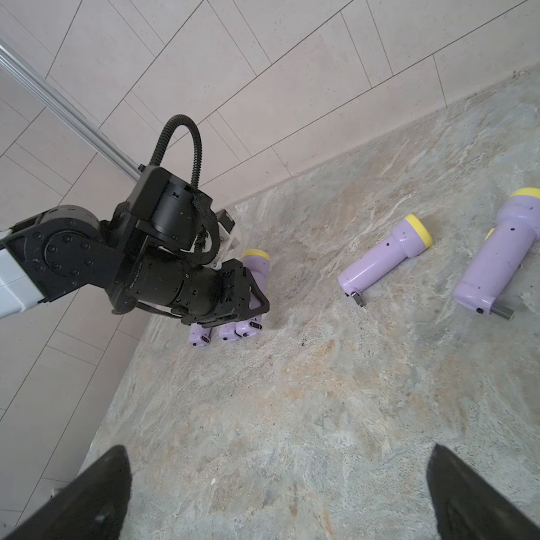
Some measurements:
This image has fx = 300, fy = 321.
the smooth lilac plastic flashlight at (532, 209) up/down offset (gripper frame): up by 0.021 m
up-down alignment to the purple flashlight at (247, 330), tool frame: down by 0.175 m
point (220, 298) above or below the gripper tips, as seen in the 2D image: above
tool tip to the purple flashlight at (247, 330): 0.369 m
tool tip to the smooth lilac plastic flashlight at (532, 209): 0.333 m
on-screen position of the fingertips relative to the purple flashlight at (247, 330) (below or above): below
